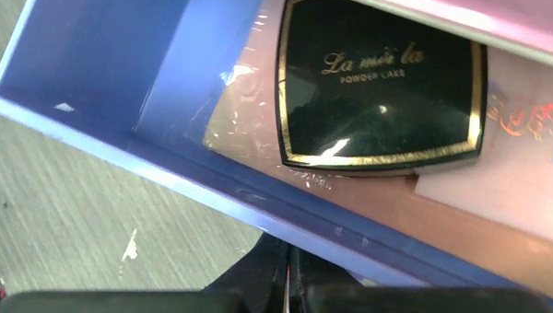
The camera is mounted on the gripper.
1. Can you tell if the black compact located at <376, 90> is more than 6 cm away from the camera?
yes
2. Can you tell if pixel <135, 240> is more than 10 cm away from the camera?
yes
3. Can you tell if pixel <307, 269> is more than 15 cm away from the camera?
no
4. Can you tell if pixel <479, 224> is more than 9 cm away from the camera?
yes
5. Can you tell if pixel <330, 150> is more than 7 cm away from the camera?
yes
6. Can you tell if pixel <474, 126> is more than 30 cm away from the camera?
no
